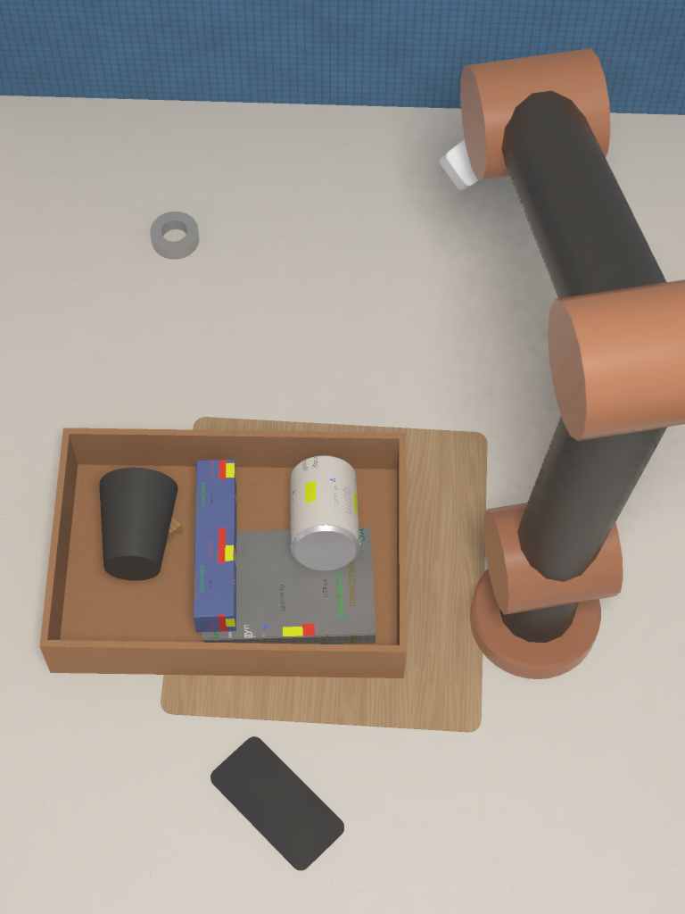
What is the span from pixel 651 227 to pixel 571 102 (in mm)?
618

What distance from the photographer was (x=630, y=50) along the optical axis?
206.6 cm

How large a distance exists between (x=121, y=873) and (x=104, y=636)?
0.258 meters

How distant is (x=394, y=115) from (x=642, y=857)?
997mm

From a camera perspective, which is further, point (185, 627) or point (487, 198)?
point (487, 198)

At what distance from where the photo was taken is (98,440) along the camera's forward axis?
73.29 inches

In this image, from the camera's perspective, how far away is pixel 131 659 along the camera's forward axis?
5.760 feet

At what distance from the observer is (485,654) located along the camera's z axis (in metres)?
1.799

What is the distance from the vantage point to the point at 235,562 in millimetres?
1797

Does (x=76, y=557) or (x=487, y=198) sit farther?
(x=487, y=198)

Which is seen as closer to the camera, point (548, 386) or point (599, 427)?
point (599, 427)

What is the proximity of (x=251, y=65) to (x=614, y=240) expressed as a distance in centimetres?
93.7

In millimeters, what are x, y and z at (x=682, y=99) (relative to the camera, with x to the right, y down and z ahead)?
(437, -458, 2142)

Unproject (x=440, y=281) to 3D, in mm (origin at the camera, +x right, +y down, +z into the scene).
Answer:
(119, -214, 2042)

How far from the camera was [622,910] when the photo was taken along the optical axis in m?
1.678

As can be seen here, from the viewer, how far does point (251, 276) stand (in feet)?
6.706

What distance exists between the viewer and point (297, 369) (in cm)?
198.1

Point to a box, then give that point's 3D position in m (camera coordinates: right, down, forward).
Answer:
(215, 546), at (-0.136, 0.096, 1.792)

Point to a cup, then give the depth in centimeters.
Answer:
[136,521], 176.4 centimeters
